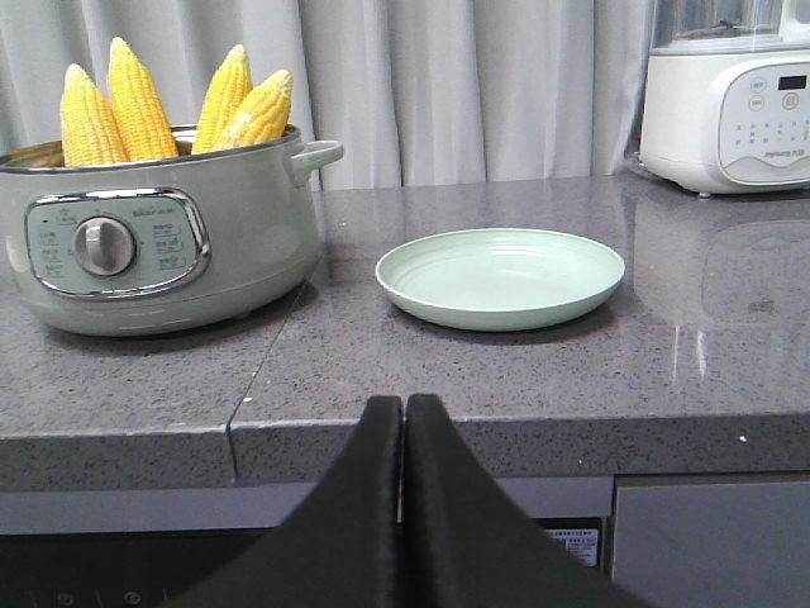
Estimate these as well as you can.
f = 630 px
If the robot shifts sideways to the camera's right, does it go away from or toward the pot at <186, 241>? away from
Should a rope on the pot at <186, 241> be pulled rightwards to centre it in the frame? yes
